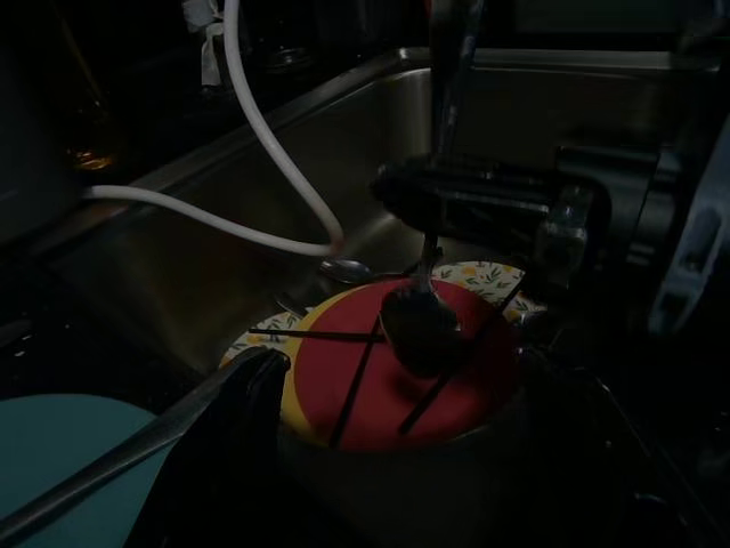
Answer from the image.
red plate visible	yes
